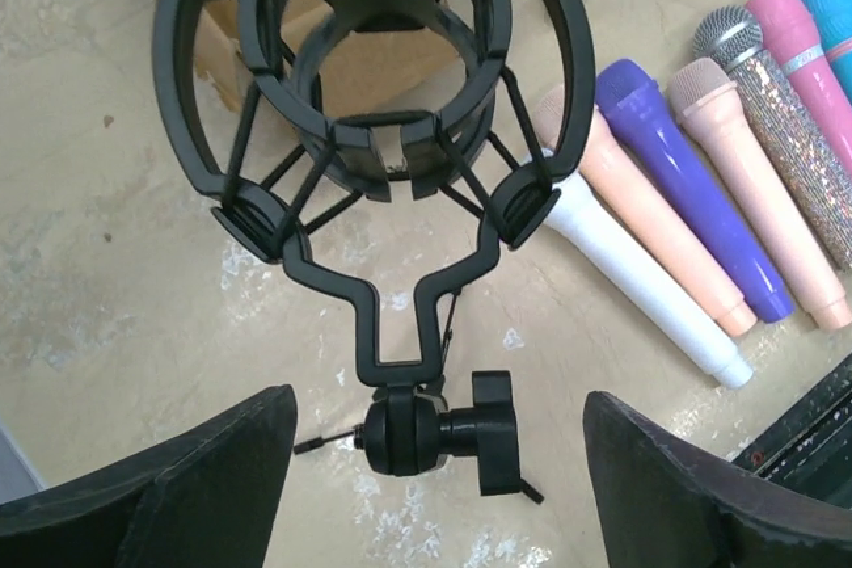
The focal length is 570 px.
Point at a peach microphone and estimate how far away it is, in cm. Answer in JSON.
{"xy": [704, 101], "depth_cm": 42.3}
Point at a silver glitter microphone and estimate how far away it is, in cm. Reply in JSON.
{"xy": [825, 190], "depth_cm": 43.1}
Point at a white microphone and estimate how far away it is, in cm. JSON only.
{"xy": [577, 219], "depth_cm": 41.7}
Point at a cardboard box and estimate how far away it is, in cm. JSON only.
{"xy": [380, 63], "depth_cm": 34.9}
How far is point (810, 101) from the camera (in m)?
0.446
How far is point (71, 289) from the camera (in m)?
0.431
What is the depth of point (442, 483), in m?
0.425
